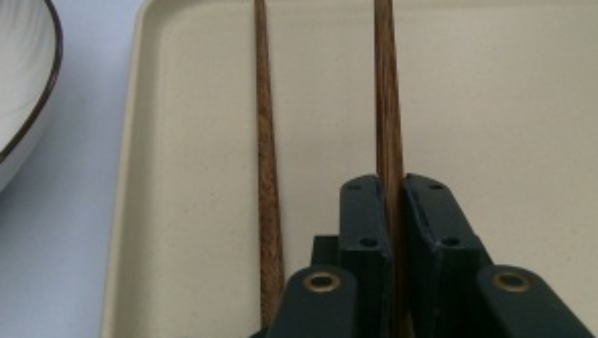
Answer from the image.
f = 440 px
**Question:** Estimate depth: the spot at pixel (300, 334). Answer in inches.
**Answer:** 2.3 inches

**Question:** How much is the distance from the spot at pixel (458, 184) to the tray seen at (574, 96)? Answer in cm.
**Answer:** 8.2 centimetres

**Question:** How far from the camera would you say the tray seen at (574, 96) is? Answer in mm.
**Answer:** 185 millimetres

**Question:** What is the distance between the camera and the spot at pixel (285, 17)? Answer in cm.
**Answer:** 21.5 centimetres

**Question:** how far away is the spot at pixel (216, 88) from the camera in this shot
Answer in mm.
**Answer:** 181 millimetres

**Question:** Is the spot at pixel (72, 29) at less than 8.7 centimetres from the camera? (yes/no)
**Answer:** no

